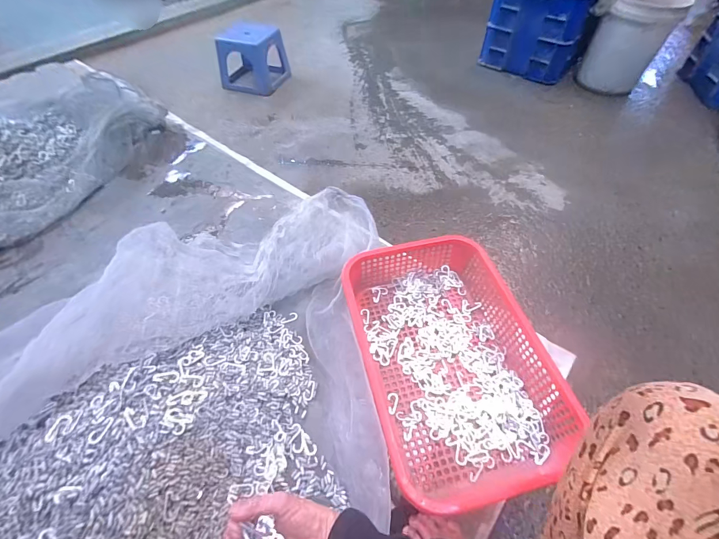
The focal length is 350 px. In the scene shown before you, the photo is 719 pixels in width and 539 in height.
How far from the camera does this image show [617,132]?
146.0 cm

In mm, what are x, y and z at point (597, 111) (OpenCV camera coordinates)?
(1056, -701, 1532)

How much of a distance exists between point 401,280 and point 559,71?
1625mm

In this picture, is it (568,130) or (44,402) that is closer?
(44,402)

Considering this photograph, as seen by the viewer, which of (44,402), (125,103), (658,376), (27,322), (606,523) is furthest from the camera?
(125,103)

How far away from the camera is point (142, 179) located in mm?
1028

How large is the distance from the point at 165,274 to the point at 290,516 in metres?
0.45

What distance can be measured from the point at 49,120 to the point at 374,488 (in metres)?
1.44

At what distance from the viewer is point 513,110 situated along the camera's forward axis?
159.6 centimetres

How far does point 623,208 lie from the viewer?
117.8 cm

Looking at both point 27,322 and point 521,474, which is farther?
point 27,322

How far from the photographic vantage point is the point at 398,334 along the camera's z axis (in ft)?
2.34

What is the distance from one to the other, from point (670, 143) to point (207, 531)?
1941 mm

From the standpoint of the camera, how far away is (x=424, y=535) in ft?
1.56

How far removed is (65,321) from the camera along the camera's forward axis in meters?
0.57

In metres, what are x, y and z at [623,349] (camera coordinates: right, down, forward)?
(0.653, 0.198, 0.857)

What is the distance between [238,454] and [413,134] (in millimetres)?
1298

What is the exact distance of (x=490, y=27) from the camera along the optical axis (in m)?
1.73

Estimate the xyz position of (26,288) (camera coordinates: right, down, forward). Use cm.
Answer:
(-76.3, 4.4, 79.2)

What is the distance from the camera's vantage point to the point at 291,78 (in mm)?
1813

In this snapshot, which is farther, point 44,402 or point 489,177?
point 489,177

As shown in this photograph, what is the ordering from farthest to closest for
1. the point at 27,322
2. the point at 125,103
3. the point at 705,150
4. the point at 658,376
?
the point at 705,150
the point at 125,103
the point at 658,376
the point at 27,322

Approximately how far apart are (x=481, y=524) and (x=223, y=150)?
3.773ft
